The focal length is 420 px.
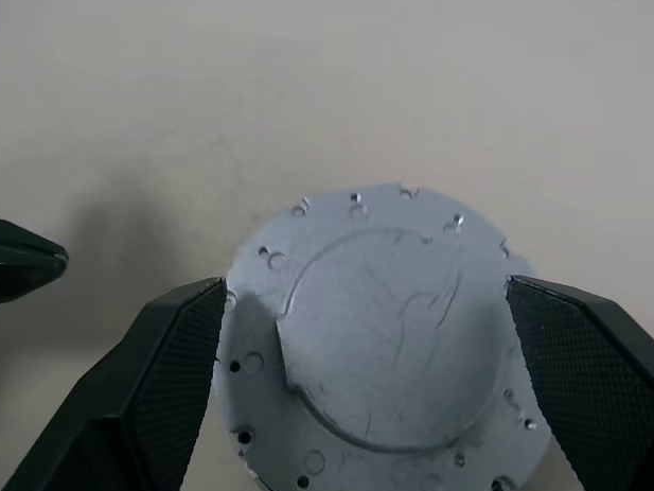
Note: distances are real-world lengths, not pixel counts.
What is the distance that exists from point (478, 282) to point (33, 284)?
0.433ft

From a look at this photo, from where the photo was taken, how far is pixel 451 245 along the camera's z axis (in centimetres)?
10.5

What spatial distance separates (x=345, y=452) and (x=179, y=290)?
52 mm

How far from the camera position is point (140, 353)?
6.3 cm

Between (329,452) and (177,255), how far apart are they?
119mm

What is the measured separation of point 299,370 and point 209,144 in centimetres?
16.7

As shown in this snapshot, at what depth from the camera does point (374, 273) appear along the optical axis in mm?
102

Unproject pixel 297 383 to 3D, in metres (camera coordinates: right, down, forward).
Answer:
(-0.007, 0.031, 0.093)

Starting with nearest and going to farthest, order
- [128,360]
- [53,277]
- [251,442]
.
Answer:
[128,360] → [251,442] → [53,277]

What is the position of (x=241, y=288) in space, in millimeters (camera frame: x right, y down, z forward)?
(-21, 11, 104)

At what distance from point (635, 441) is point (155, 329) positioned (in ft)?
0.250

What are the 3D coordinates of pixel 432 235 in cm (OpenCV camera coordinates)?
(2.7, -0.2, 10.6)

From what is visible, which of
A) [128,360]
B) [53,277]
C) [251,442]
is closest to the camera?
[128,360]

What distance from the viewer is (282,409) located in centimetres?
9.2

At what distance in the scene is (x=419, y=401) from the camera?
0.320ft

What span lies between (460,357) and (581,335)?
0.094 feet

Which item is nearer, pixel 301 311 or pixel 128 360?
pixel 128 360

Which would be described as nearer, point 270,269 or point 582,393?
point 582,393

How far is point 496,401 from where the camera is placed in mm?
101

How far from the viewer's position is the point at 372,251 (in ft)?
0.342

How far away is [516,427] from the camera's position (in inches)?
4.00

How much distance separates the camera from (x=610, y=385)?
0.066m
